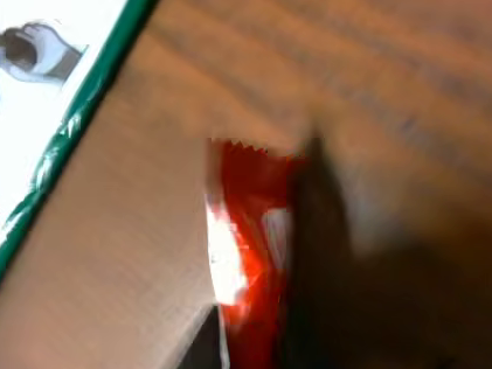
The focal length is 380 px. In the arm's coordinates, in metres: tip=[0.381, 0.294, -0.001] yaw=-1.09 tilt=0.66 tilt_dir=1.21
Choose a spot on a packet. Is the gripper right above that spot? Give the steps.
Packet: at (36, 44)
Going straight down, the gripper lands at: (256, 328)
Gap right in the image ≈ -0.073 m
Gap up in the image ≈ 0.085 m
Image right, in the arm's axes = (cos(yaw), sin(yaw)) = (cos(-1.09), sin(-1.09)) = (0.462, -0.887)
Image up, in the arm's axes = (-sin(yaw), cos(yaw)) = (0.887, 0.462)
Move = gap right × image right + gap up × image up = -0.073 × (0.462, -0.887) + 0.085 × (0.887, 0.462) = (0.042, 0.104) m
Goal = tip + move = (0.381, 0.294) + (0.042, 0.104) = (0.423, 0.398) m
Distance to move = √(0.042² + 0.104²) = 0.112 m
Lined up (within 0.02 m)? 0.112 ≥ 0.02, so no
